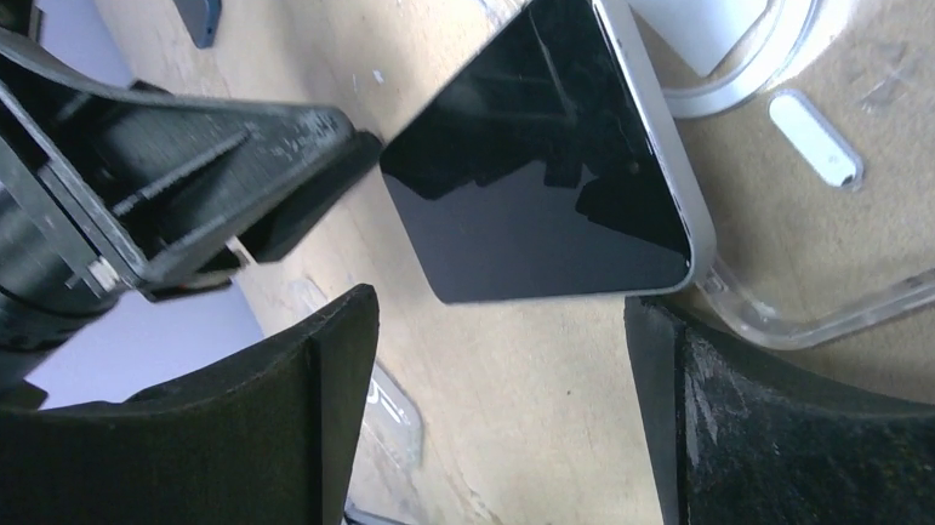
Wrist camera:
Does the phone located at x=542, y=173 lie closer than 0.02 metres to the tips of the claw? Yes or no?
no
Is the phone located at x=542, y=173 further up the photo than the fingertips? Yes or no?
yes
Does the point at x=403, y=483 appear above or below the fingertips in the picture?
below
